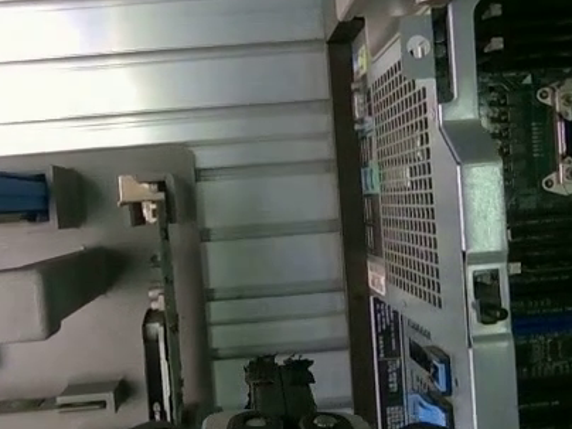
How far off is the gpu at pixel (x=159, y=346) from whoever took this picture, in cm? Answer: Around 28.5 centimetres.
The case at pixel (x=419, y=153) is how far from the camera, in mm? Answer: Close to 244 millimetres.
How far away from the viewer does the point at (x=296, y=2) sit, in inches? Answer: Its depth is about 14.4 inches.
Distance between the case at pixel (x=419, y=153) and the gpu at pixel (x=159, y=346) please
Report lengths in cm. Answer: Best guess: 16.0 centimetres.
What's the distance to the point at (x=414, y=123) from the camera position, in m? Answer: 0.249 metres or so.
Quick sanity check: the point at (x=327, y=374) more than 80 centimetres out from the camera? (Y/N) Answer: N
